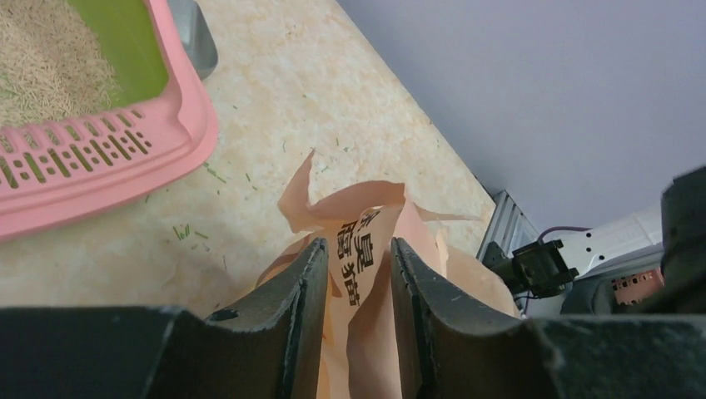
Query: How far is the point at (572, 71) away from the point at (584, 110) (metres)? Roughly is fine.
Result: Around 0.09 m.
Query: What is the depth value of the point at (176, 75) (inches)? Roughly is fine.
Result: I'd say 12 in.
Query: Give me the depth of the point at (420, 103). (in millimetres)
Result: Estimated at 887 mm.
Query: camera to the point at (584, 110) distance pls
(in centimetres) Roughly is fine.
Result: The depth is 74 cm.
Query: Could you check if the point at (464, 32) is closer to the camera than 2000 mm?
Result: yes
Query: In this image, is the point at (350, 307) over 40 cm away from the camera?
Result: no
